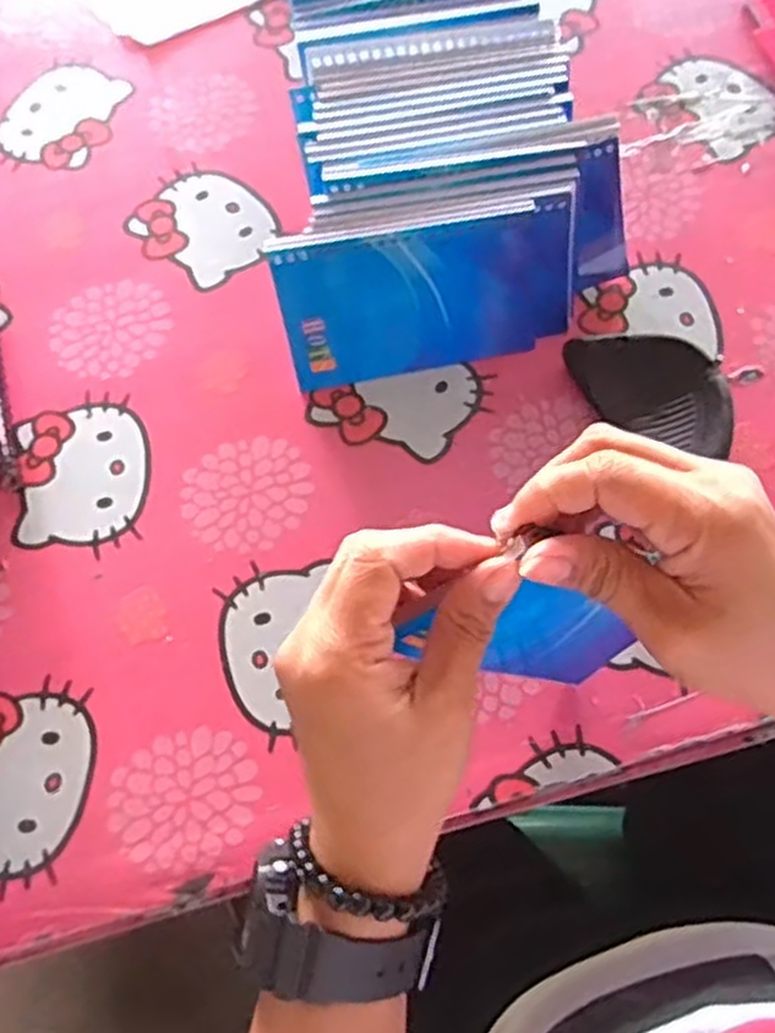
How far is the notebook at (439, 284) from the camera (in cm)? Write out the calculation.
Opposite edges: (277, 304), (572, 246)
Real size ≈ 15.5 cm
Size in pixels = sqrt((572 - 277)^2 + (304 - 246)^2) = 301 px
Focal length ≈ 830 px
Distance = focal length * real size / size in pixels = 830 * 15.5 / 301 = 42.7 cm
